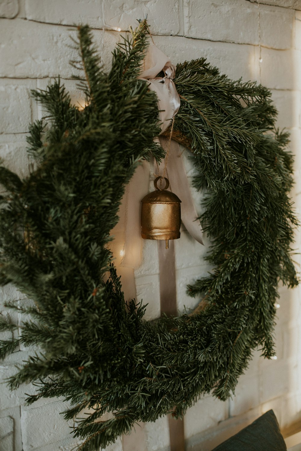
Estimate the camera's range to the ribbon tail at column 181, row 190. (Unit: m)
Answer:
0.755 meters
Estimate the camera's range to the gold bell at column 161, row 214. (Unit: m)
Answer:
0.675 meters
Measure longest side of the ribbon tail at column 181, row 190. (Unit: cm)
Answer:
18.4 centimeters
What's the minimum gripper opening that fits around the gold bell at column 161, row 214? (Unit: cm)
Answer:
5.8 centimeters
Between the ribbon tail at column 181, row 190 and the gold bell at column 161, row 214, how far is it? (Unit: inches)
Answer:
3.8 inches
